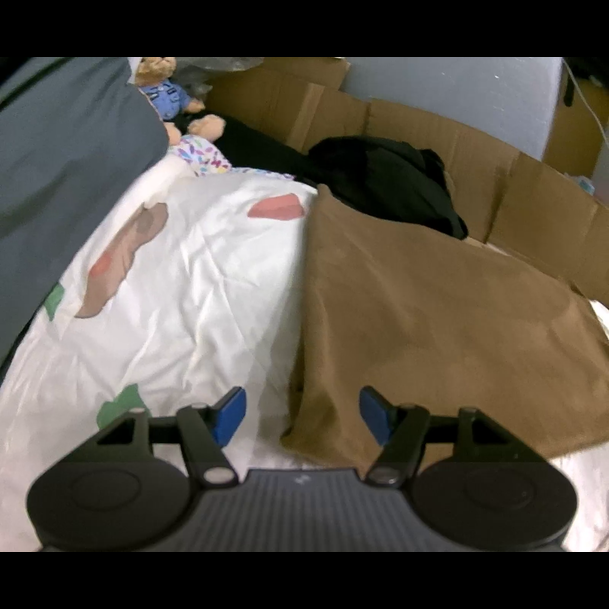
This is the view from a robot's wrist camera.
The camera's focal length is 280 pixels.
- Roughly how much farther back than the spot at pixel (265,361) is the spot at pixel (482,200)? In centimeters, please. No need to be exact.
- About 19 cm
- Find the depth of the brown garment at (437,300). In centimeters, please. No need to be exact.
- About 30 cm
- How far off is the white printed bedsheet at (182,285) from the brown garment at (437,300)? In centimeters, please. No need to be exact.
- About 28 cm
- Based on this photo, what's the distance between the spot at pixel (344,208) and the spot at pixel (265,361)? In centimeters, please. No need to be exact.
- About 24 cm
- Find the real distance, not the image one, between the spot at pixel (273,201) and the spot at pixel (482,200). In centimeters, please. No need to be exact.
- About 41 cm
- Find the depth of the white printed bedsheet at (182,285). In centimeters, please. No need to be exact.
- About 26 cm
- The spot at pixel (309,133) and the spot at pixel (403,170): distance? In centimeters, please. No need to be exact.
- About 23 cm
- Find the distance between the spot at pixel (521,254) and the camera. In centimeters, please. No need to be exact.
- About 44 cm
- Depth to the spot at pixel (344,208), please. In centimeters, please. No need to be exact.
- About 35 cm
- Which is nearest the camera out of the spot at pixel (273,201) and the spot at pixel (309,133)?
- The spot at pixel (273,201)
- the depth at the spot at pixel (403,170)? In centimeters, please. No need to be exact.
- About 36 cm
